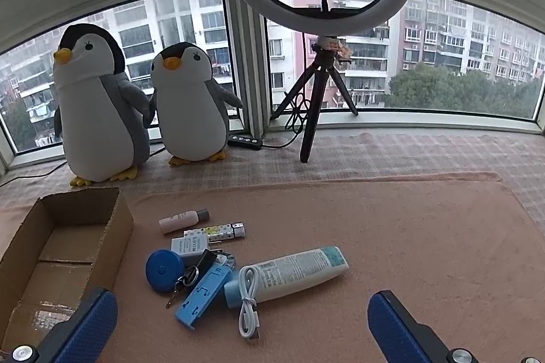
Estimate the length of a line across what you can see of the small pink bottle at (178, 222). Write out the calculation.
Real span: about 7.1 cm
Edges: (160, 227), (209, 214)
Apparent span = sqrt((209 - 160)^2 + (227 - 214)^2) = 51 px
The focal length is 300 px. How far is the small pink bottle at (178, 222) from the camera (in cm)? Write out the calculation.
Distance = focal length * real span / apparent span = 300 * 7.1 / 51 = 41.8 cm
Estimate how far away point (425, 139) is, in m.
0.540
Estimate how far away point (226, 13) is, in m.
0.460
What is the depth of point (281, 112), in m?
0.600
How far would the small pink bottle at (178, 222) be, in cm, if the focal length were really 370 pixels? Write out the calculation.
Distance = focal length * real span / apparent span = 370 * 7.1 / 51 = 51.5 cm
